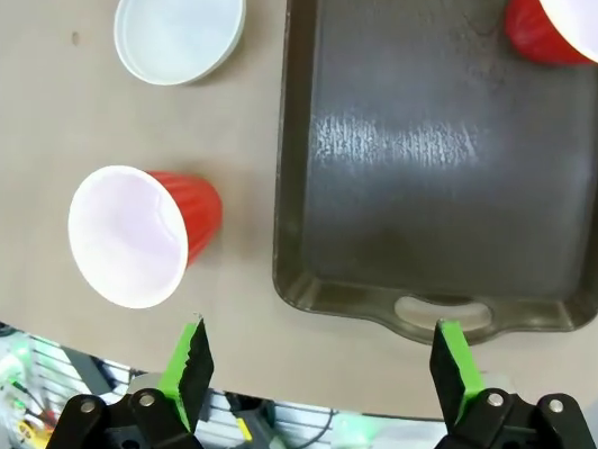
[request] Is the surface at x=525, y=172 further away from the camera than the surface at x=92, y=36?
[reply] No
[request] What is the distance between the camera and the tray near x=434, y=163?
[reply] Roughly 30.7 cm from the viewpoint.
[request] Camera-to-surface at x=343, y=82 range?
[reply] Maybe 30.7 cm.
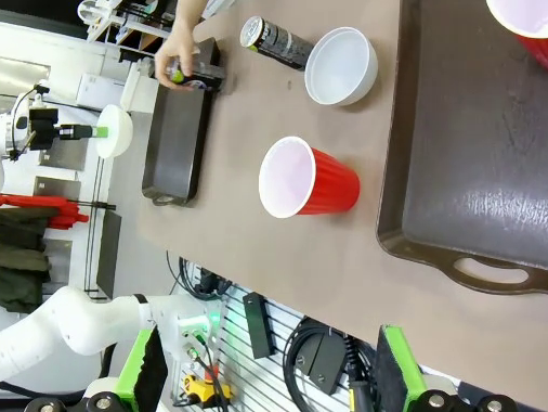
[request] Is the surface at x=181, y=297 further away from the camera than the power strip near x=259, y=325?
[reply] Yes
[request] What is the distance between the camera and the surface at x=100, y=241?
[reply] Roughly 421.6 cm from the viewpoint.
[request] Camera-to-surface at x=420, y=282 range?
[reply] Maybe 43.1 cm.
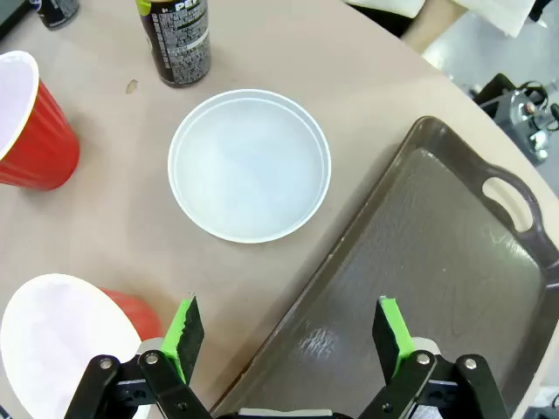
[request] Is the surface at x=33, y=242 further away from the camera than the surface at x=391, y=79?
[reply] No
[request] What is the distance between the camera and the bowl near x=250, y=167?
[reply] Roughly 25.9 cm from the viewpoint.
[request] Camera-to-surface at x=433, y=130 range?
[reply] Maybe 27.0 cm.
